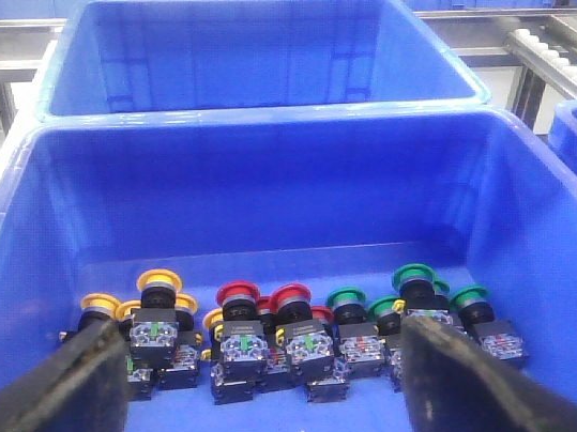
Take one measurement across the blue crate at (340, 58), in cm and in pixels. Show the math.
Real size ≈ 43.1 cm
Edges: (51, 60), (459, 60)
Size in the image = 459 - 51 = 408 px
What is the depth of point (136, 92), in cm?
75.3
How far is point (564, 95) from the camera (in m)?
0.999
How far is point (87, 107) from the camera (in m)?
0.619
